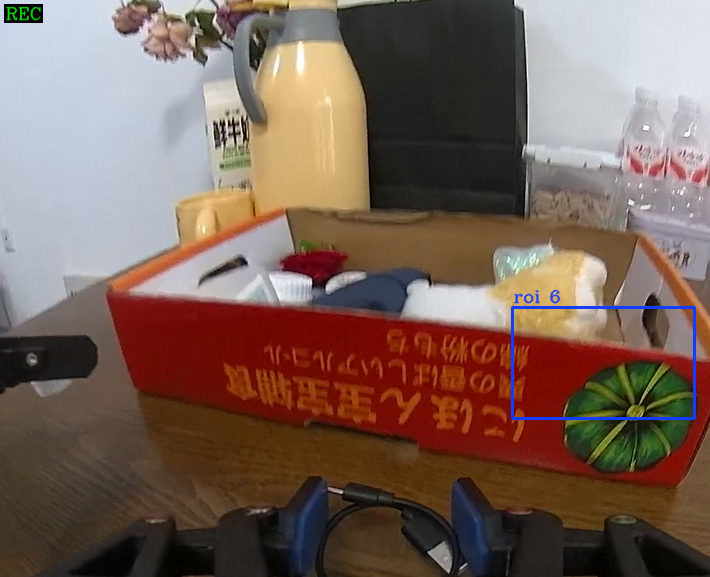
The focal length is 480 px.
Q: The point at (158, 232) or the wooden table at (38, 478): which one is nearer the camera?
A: the wooden table at (38, 478)
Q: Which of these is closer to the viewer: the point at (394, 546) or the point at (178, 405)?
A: the point at (394, 546)
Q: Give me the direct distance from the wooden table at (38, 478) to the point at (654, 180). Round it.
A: roughly 0.69 m
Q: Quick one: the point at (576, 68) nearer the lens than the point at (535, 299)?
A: no
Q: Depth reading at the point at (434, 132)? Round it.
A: roughly 0.58 m
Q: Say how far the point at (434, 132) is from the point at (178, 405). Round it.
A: roughly 0.46 m
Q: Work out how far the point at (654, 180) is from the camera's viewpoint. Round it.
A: roughly 0.52 m
